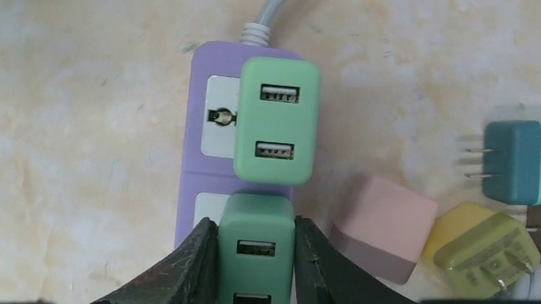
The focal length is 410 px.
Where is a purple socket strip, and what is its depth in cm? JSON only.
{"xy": [208, 184], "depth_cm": 17.5}
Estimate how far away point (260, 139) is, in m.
0.13
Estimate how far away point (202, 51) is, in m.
0.17
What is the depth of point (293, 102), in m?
0.13
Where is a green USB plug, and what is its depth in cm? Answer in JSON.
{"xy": [281, 82], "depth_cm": 12.9}
